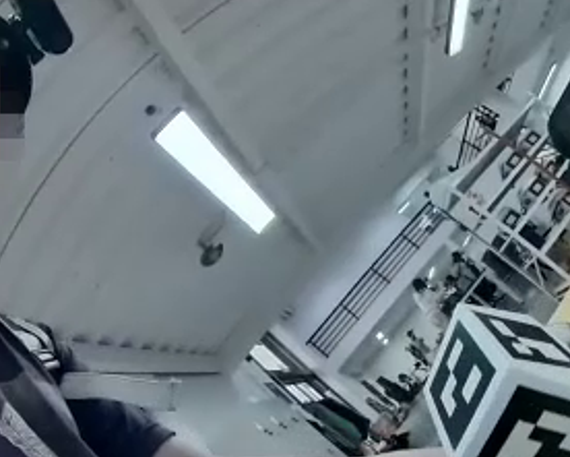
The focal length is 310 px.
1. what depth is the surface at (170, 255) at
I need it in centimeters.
268.9
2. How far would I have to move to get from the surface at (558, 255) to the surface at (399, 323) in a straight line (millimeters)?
2178
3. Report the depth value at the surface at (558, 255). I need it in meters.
2.561
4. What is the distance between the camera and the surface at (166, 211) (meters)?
2.451
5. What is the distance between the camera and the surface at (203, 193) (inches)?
102.0
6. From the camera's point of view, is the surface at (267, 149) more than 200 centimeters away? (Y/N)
Y
